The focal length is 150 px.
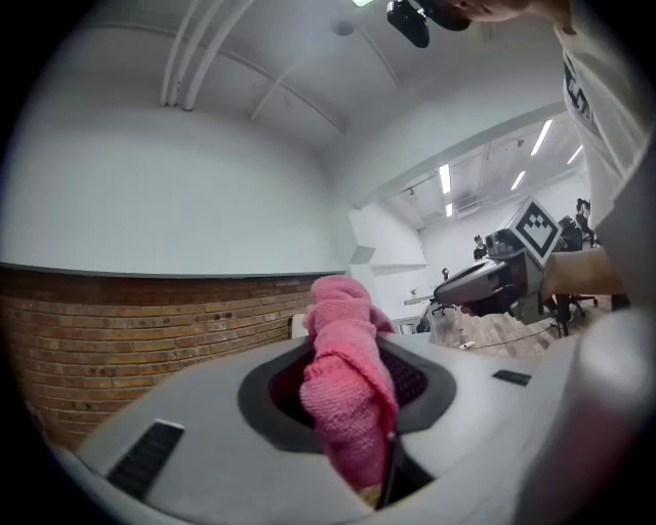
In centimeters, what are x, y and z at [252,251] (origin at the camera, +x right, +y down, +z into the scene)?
(-51.6, -4.2, 89.3)

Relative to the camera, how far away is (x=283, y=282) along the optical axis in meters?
1.13

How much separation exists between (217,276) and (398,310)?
213.7cm

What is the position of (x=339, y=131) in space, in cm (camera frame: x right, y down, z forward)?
(5.3, -157.5, 159.7)

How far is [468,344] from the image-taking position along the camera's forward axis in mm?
1487

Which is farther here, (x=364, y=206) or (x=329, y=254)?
(x=364, y=206)

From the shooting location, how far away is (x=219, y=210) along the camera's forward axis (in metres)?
0.79

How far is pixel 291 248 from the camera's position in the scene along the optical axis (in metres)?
1.12

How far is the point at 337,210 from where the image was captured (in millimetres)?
1578

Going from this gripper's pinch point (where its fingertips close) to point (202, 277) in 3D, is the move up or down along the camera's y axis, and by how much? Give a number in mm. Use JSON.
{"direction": "down", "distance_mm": 46}

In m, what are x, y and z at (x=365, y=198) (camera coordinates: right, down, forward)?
(0.312, -0.626, 1.529)

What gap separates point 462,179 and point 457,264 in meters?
2.56

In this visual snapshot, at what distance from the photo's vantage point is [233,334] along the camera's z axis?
0.76 m

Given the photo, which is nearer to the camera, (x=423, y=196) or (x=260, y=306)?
(x=260, y=306)

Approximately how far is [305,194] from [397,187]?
36.44 inches

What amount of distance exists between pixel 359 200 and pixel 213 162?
132.7 cm

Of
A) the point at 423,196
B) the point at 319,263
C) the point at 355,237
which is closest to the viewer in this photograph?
the point at 319,263

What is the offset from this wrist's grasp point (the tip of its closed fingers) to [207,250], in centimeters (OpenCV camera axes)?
(-69.8, -9.5, 58.3)

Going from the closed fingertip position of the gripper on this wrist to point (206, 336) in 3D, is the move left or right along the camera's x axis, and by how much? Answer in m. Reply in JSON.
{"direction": "left", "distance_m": 0.715}

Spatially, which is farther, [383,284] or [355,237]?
[383,284]

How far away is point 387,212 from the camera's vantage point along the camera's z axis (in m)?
3.24

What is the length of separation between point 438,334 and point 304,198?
2.82m

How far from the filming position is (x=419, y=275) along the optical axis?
4.07 m

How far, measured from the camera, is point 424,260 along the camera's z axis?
4.54 m

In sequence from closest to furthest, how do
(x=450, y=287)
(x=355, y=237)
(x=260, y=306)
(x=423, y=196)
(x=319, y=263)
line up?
(x=450, y=287), (x=260, y=306), (x=319, y=263), (x=355, y=237), (x=423, y=196)

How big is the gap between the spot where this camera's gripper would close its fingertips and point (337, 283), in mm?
36

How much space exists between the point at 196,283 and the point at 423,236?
5.69 meters
